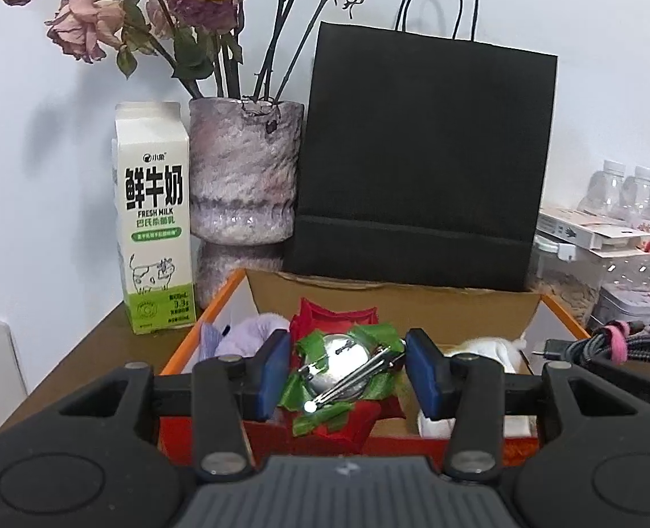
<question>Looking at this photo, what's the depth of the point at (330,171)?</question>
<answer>Its depth is about 41.5 cm.</answer>
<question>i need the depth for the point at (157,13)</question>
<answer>Around 38.4 cm.</answer>
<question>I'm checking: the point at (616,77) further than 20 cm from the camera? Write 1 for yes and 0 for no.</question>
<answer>1</answer>
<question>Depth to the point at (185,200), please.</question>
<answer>About 39.8 cm from the camera.</answer>
